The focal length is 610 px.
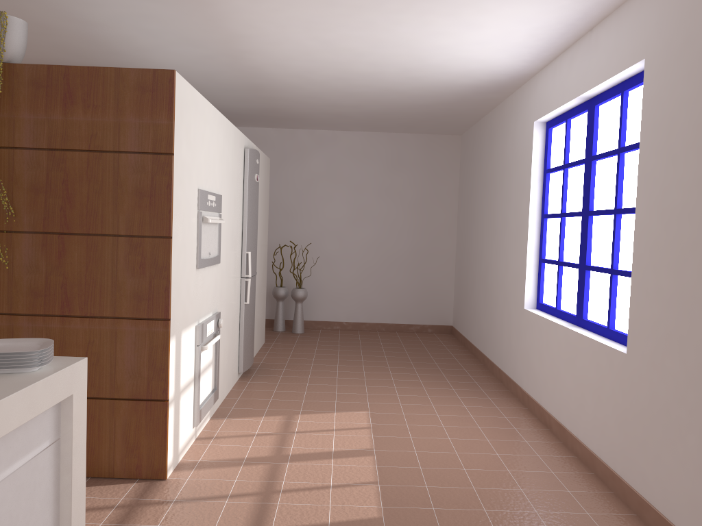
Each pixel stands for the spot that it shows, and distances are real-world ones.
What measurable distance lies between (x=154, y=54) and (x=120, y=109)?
5.82 feet

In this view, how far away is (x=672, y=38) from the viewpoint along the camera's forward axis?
8.75 feet

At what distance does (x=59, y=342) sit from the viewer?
2.96m

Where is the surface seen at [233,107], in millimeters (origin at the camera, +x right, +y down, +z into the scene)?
(-1223, -1622, 6323)

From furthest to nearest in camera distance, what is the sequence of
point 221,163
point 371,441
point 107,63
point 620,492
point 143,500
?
1. point 107,63
2. point 221,163
3. point 371,441
4. point 620,492
5. point 143,500

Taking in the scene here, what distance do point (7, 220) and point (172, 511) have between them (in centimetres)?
158

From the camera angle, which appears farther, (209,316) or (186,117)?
(209,316)

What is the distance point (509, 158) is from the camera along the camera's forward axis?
531 centimetres

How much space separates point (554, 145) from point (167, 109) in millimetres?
2987

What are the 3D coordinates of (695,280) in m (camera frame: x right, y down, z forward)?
(1.38, 0.07, 2.43)

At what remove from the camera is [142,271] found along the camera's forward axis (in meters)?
2.94

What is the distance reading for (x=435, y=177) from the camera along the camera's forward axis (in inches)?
300

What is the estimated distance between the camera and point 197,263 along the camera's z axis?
3.45 metres

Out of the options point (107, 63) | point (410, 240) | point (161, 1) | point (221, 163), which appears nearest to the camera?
point (161, 1)

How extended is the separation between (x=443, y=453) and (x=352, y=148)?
4.83 meters

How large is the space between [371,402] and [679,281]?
8.17 ft

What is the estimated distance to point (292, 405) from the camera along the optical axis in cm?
434

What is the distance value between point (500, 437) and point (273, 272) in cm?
441

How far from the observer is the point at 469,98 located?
18.1 feet

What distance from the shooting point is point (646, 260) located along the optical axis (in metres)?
2.83

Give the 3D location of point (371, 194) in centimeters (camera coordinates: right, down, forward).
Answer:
(26, -86, 763)

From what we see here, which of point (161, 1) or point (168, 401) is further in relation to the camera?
point (161, 1)
